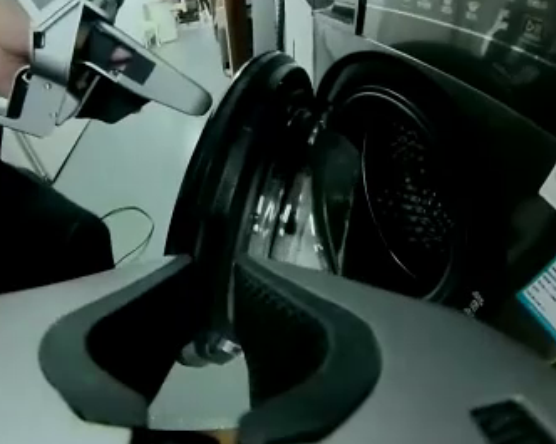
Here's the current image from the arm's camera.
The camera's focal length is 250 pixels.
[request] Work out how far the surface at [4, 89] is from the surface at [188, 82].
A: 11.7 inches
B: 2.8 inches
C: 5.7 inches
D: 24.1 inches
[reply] C: 5.7 inches
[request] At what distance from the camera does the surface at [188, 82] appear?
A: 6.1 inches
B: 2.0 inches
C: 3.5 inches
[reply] A: 6.1 inches
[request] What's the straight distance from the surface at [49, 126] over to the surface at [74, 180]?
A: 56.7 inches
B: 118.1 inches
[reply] A: 56.7 inches
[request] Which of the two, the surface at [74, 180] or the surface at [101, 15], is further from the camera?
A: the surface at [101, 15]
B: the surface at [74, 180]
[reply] B: the surface at [74, 180]
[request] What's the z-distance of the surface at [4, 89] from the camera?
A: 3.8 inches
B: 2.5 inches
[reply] A: 3.8 inches
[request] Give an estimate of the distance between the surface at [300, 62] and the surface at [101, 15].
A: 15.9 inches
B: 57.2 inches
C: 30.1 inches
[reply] C: 30.1 inches
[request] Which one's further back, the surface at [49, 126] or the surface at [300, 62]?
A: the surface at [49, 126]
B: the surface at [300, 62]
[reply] B: the surface at [300, 62]
